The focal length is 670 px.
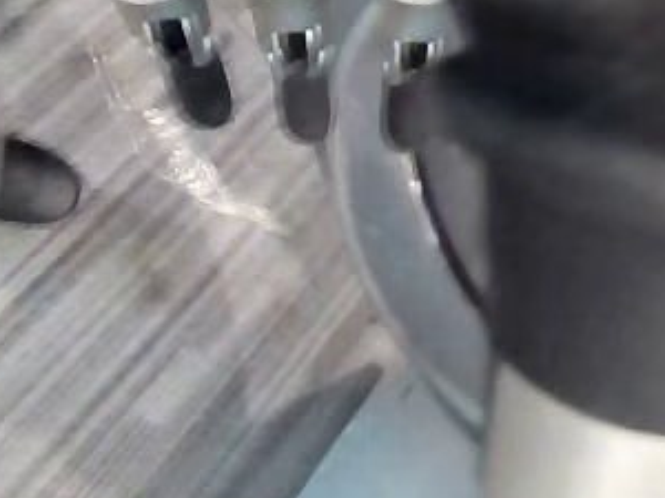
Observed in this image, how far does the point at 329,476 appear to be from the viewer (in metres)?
0.595

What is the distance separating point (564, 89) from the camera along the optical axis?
0.079 m

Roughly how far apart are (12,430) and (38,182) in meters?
0.198

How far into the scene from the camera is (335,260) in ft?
2.223

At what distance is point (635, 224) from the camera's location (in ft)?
0.271

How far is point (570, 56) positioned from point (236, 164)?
1.915ft

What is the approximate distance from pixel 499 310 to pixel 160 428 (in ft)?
1.764

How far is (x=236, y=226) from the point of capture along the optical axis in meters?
0.634

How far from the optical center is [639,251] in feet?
0.278

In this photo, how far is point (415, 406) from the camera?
57.0cm

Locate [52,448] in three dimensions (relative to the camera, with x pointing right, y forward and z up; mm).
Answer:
(-227, 561, -162)

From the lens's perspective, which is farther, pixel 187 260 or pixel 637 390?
pixel 187 260

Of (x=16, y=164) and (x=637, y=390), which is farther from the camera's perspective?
(x=16, y=164)

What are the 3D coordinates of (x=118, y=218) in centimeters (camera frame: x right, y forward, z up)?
(-18.2, 58.8, 2.7)

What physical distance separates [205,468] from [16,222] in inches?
10.37

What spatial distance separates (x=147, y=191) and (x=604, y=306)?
1.797ft

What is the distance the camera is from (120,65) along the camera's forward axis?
0.592 metres

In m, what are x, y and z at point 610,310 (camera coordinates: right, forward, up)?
(0.039, 0.093, -0.009)

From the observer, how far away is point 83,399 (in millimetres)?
572

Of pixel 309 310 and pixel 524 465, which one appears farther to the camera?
pixel 309 310

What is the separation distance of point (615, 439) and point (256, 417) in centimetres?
55.6
